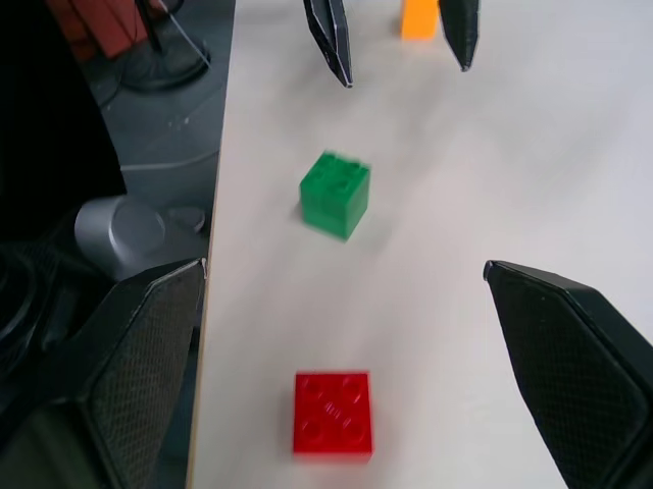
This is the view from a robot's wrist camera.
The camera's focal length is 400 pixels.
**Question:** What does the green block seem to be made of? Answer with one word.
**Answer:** Plastic

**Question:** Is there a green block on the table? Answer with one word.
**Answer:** Yes

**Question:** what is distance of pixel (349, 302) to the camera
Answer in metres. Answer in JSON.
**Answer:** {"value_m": 0.222}

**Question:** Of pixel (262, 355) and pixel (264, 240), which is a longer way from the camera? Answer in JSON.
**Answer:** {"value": "pixel (264, 240)"}

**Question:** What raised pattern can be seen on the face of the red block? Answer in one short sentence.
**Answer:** It has four round studs arranged in a square.

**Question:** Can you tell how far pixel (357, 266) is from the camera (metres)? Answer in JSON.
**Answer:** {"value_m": 0.236}

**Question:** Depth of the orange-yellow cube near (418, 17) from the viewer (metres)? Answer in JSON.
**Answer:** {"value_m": 0.361}

